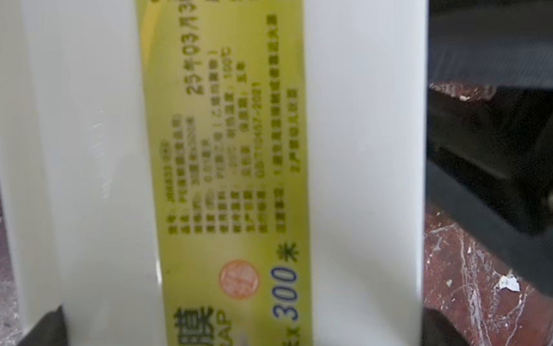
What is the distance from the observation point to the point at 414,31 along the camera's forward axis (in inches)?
2.93

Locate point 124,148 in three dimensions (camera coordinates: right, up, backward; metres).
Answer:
(-0.029, 0.005, -0.083)

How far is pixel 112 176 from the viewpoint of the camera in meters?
0.084

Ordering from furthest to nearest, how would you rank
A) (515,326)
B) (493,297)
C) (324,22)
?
(515,326), (493,297), (324,22)

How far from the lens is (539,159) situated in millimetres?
107

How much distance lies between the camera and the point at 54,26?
0.247 ft

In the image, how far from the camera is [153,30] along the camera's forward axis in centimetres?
7.6

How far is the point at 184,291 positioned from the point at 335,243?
1.25 inches

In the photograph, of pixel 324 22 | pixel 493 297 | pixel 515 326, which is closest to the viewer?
pixel 324 22

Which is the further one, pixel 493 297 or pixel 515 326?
pixel 515 326

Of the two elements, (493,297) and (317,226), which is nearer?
(317,226)

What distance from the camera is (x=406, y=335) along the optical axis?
3.71 inches

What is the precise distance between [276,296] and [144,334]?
29 millimetres

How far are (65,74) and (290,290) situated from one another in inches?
2.29

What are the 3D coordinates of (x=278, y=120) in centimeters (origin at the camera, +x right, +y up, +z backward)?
(0.0, 0.9, -8.0)

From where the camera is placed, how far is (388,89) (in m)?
0.078

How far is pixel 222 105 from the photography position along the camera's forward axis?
0.080 metres

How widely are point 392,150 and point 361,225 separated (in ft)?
0.048

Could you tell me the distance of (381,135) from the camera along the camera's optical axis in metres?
0.080

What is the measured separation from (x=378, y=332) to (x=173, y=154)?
0.169ft

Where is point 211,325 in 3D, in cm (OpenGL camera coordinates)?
(-1.4, -2.8, -9.5)

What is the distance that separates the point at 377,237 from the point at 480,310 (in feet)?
0.950

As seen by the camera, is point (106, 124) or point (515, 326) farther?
point (515, 326)
